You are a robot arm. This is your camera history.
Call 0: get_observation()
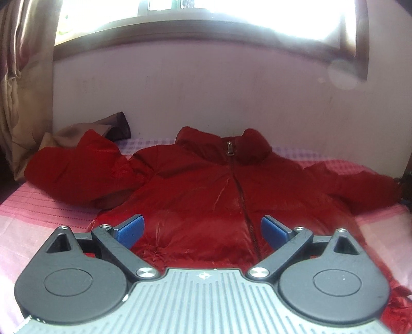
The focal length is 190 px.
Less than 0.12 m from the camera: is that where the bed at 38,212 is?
nope
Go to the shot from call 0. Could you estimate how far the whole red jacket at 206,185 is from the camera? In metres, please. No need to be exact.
Looks like 0.36 m.
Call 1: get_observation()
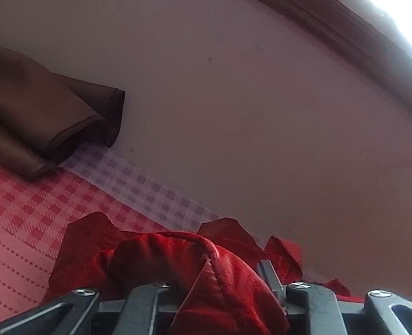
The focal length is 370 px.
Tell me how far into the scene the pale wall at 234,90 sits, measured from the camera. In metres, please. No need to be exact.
Depth: 0.54 m.
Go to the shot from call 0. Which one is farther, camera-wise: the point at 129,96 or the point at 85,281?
Farther: the point at 129,96
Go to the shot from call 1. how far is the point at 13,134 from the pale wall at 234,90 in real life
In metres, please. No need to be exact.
~0.31 m
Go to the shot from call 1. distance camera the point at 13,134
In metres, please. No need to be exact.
Roughly 0.44 m from the viewpoint.
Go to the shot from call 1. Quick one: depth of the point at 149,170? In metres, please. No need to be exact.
That's 0.60 m.
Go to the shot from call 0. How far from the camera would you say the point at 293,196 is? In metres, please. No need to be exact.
It's about 0.34 m away.
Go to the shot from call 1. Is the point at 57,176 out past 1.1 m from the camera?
nope
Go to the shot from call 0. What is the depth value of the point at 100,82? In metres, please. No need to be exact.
About 0.52 m from the camera.
